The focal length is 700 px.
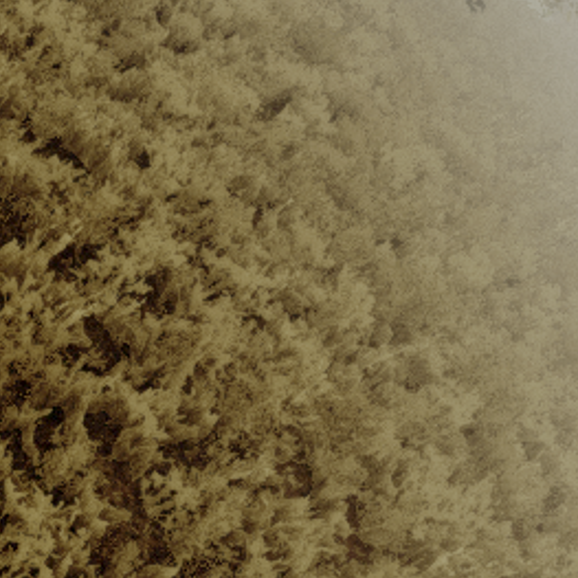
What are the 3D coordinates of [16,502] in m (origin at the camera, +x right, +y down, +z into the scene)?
(-1.25, 0.99, 3.29)

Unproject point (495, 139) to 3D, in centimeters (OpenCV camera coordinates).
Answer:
(389, -278, 1304)

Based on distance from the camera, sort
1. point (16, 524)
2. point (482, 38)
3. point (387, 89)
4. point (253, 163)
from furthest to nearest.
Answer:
1. point (482, 38)
2. point (387, 89)
3. point (253, 163)
4. point (16, 524)

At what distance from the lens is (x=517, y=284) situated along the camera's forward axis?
32.9 ft

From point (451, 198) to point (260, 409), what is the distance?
6.02 metres

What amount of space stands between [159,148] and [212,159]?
43.1 inches

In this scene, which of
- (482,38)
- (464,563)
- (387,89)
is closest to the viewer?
(464,563)

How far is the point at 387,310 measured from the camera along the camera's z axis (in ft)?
23.0

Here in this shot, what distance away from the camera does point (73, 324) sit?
175 inches

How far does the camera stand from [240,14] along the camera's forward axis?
810 centimetres

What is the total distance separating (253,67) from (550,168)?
814 cm

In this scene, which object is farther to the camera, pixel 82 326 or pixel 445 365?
pixel 445 365

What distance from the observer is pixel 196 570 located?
426 centimetres

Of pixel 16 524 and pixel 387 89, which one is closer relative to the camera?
pixel 16 524

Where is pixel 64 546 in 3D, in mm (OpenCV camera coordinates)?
(-1118, 1296, 3557)

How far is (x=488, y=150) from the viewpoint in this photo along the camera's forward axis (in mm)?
11865

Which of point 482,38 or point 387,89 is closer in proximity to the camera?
point 387,89

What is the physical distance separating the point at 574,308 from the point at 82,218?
8729 mm

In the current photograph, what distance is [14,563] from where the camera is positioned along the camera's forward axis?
125 inches

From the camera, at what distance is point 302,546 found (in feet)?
14.5

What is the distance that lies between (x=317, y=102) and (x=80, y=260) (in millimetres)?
4338

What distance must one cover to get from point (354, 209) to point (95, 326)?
3656 mm

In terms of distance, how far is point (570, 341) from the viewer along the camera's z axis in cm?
929
